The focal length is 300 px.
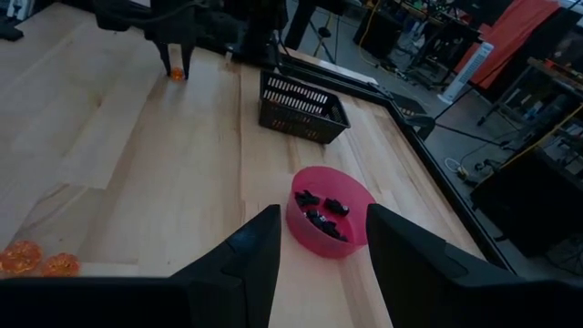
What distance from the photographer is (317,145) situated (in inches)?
20.23

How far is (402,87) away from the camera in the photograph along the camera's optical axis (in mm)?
3675

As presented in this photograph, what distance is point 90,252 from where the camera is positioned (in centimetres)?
24.9

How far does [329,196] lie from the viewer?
15.94 inches

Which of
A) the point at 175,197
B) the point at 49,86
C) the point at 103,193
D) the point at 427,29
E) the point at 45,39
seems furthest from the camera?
the point at 427,29

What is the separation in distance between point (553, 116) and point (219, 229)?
3.495 meters

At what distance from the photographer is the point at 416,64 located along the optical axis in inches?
173.59

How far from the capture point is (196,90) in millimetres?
491

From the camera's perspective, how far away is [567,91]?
2.406 m

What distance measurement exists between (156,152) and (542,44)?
4.780 m

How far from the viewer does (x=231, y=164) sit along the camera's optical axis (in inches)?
15.58

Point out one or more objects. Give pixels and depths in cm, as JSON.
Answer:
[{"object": "trinket", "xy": [176, 74], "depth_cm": 49.2}]

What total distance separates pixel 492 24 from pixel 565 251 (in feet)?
9.713

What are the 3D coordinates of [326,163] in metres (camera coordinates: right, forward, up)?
(0.052, 0.485, 0.002)

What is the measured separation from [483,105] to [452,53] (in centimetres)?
111.0

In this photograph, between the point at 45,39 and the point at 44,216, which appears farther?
the point at 45,39

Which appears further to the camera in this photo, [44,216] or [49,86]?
[49,86]

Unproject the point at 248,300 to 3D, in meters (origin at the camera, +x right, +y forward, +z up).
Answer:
(-0.010, 0.063, -0.029)
